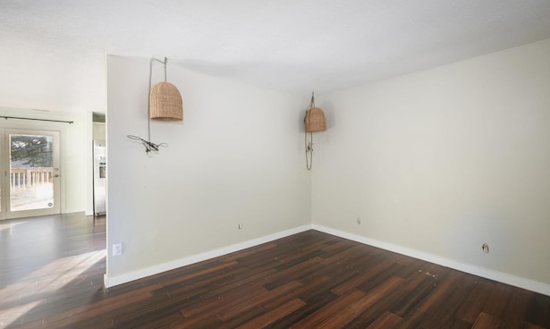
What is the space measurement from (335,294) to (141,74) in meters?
3.05

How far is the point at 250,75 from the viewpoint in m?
3.36

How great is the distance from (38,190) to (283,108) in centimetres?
595

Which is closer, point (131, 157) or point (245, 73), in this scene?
point (131, 157)

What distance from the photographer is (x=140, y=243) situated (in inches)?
109

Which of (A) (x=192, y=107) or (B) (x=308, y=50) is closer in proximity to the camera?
(B) (x=308, y=50)

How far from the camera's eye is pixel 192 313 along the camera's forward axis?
2123mm

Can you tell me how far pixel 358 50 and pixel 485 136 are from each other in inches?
66.2

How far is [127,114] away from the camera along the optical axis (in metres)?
2.68

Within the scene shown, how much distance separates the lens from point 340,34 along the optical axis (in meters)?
2.29

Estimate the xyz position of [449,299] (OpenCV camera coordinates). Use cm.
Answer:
(159, 124, 234)

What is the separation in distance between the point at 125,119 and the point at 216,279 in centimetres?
198

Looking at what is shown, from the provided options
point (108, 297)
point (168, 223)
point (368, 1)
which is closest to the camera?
point (368, 1)

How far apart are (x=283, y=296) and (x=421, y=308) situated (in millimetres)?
1194

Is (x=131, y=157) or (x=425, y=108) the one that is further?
(x=425, y=108)

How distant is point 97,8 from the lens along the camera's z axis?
1.84 meters

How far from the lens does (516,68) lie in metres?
2.58

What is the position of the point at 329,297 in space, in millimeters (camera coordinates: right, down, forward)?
(506, 1239, 2368)

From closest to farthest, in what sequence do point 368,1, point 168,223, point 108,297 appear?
point 368,1 → point 108,297 → point 168,223

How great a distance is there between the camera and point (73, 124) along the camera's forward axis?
6.07 m

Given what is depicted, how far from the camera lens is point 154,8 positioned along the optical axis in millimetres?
1862

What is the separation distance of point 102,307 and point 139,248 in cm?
64

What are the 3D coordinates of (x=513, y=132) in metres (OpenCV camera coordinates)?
(2.43, -0.32, 2.60)
